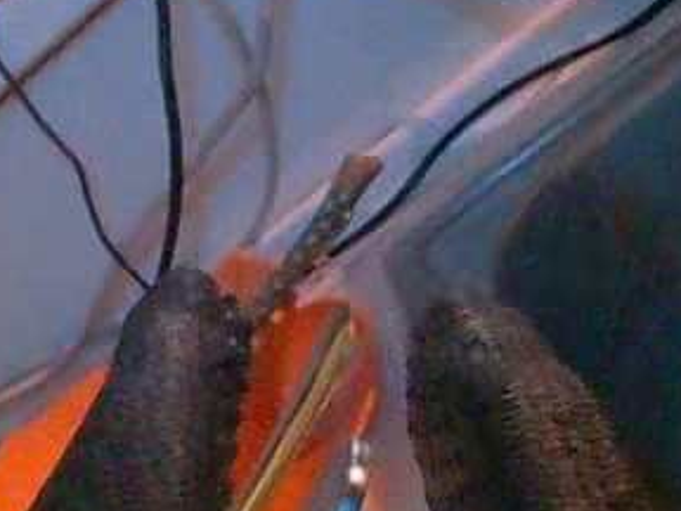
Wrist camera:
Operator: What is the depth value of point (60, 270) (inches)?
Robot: ~22.3in
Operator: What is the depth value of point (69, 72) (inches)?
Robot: ~20.8in
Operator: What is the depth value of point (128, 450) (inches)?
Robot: ~2.7in
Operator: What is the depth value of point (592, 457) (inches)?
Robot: ~2.8in
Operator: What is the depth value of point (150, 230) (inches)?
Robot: ~22.0in
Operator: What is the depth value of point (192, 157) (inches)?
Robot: ~21.9in
